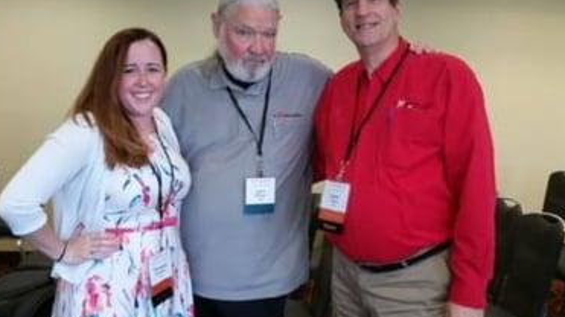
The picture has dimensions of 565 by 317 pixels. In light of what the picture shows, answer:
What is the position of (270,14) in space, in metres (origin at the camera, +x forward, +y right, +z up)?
(1.89, -0.03, 0.39)

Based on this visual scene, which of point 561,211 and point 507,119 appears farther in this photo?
point 507,119

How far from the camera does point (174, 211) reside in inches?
74.1

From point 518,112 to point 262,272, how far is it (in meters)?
4.76

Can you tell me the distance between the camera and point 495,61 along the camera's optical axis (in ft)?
19.9

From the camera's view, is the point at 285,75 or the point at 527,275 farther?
the point at 527,275

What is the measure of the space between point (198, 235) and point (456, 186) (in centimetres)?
70

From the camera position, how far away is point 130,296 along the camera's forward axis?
1.79 meters

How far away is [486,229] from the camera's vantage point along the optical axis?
1.71 metres

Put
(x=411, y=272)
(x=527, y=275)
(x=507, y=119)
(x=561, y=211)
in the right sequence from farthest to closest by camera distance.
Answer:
1. (x=507, y=119)
2. (x=561, y=211)
3. (x=527, y=275)
4. (x=411, y=272)

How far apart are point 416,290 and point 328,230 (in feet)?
0.91

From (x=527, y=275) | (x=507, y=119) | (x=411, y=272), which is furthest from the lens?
(x=507, y=119)

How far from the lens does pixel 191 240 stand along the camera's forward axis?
195cm

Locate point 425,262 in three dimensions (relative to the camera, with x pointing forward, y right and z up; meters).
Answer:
(1.79, 0.36, -0.26)

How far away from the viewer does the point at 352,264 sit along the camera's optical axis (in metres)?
1.91

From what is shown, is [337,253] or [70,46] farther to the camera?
[70,46]

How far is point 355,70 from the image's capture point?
1.95m

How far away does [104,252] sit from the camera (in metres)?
1.76

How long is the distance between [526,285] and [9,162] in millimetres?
4113

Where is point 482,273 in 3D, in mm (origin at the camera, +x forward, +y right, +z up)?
(1707, 480, -276)

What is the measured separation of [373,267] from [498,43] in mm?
4717

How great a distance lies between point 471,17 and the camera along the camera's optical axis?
19.7 feet

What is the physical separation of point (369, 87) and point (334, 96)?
4.9 inches
